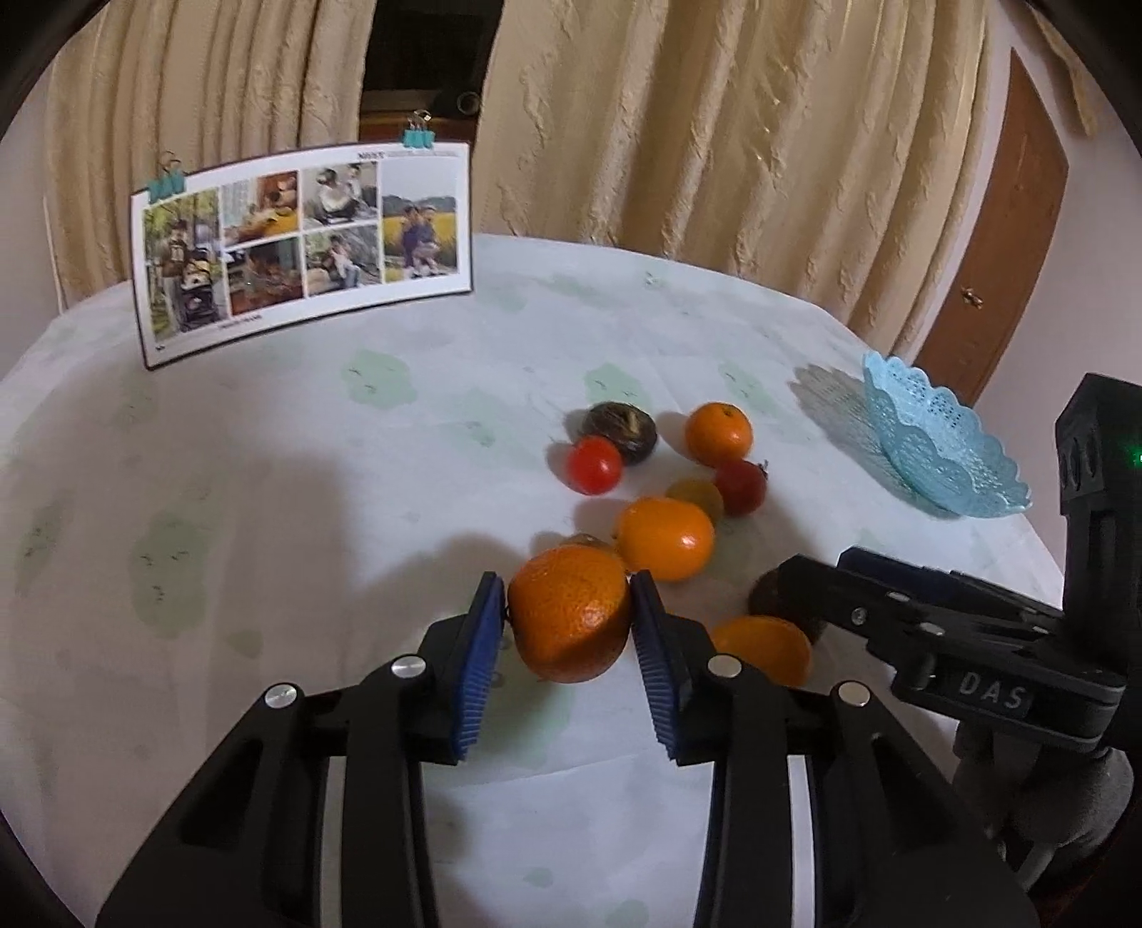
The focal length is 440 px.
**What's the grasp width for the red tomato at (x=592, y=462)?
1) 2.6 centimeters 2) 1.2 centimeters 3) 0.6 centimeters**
1

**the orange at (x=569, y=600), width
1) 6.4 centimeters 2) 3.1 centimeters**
2

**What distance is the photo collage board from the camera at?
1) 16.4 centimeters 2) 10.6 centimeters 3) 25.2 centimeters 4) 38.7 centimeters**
3

